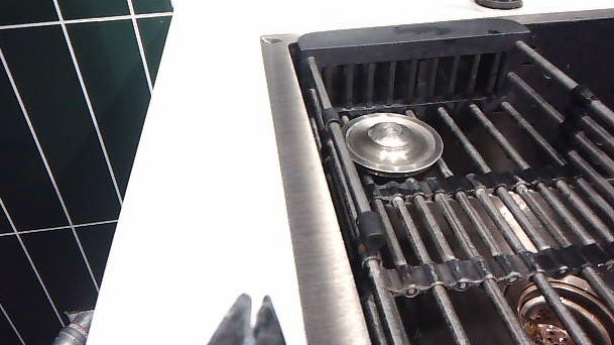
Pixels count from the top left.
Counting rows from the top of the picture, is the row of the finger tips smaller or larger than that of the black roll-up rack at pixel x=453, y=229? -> The row number is larger for the finger tips.
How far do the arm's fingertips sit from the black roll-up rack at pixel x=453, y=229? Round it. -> From the end effector fingertips to the black roll-up rack at pixel x=453, y=229 it is 25cm.
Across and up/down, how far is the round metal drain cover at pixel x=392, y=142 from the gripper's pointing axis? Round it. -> In the gripper frame, pointing the fingers straight at the round metal drain cover at pixel x=392, y=142 calls for a shift of 8cm right and 11cm down.
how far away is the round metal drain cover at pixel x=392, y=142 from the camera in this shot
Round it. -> The round metal drain cover at pixel x=392, y=142 has a depth from the camera of 37cm.
